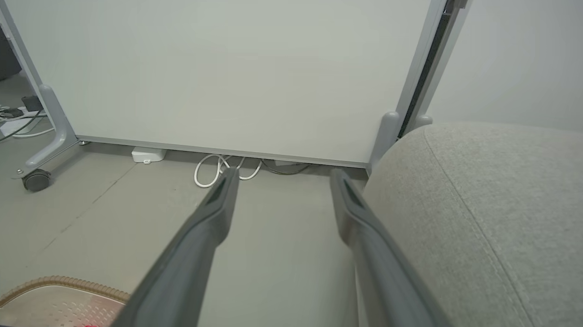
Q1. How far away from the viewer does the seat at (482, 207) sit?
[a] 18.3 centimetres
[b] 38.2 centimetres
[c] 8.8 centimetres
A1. [a] 18.3 centimetres

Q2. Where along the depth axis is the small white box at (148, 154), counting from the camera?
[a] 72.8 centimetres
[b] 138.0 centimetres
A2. [a] 72.8 centimetres

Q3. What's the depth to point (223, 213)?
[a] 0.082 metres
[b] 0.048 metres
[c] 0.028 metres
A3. [a] 0.082 metres

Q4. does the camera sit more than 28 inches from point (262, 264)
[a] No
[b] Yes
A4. [a] No

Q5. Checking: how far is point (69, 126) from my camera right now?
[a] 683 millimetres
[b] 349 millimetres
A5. [a] 683 millimetres

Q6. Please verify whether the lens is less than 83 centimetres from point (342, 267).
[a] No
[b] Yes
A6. [b] Yes

